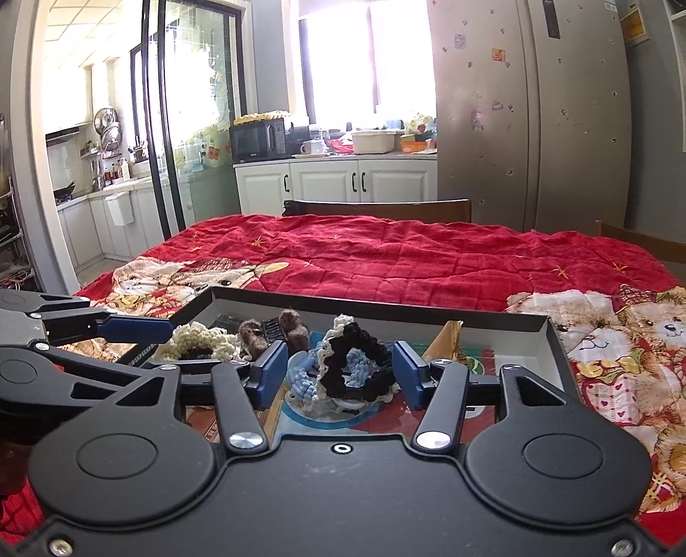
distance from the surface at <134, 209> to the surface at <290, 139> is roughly 163.4 cm
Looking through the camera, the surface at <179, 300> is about 37.3 cm away.
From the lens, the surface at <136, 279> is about 44.3 cm away.
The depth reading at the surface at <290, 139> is 193.6 cm.
